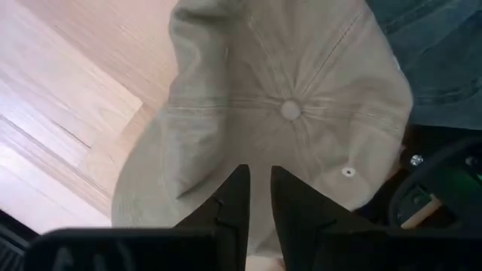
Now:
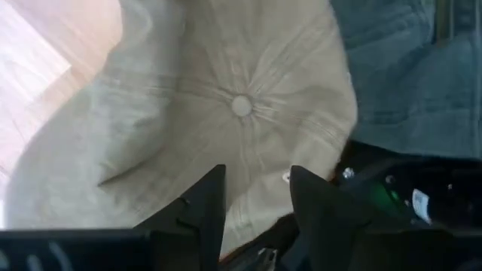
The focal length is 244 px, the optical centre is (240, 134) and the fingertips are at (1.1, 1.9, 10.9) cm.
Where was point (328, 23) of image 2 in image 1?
[362, 16]
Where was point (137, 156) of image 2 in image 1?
[204, 169]
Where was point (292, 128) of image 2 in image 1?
[344, 123]
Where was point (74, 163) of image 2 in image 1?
[156, 182]
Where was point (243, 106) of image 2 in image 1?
[292, 110]
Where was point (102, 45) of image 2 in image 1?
[164, 82]
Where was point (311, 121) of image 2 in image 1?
[363, 113]
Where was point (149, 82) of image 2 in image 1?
[205, 104]
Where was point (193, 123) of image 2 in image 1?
[248, 133]
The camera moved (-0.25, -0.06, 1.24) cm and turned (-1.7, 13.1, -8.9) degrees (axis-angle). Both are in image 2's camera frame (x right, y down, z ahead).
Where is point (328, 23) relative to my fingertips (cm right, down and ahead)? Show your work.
In image 1: (362, 16)
Lens distortion: small, but there's too little parallax to triangulate reliably
Depth by eye ~ 16.9 cm
Right of the camera ~ 6.2 cm
Down from the camera ~ -7.8 cm
Offset = (right, down, depth) - fingertips = (6.2, -7.8, 16.9) - (1.1, 1.9, 10.9) = (5.1, -9.7, 6.0) cm
If I closed now, would that point be between the fingertips? no
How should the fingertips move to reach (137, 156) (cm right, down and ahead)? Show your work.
In image 1: (204, 169)
Lens distortion: small
Without the rotation = (204, 169) rotated by (1.7, -13.1, 8.9) degrees = (140, 153)
Parallax in x = 140 - 137 = 3 px, too small to triangulate
Depth by eye ~ 14.3 cm
Right of the camera = (x - centre x) * depth / focal length = (137 - 240) * 14.3 / 244 = -6.0 cm
Down from the camera = (y - centre y) * depth / focal length = (156 - 134) * 14.3 / 244 = 1.3 cm
Offset = (right, down, depth) - fingertips = (-6.0, 1.3, 14.3) - (1.1, 1.9, 10.9) = (-7.1, -0.6, 3.4) cm
If I closed now, would that point be between the fingertips? no
